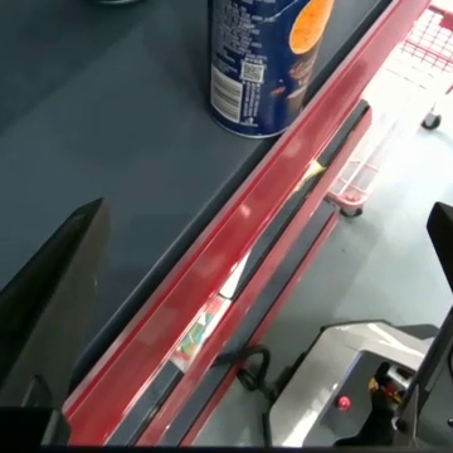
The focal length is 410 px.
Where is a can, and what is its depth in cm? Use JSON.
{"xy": [264, 30], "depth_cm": 20.2}
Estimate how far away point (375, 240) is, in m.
1.335
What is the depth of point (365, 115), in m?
0.827
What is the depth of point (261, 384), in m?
1.056
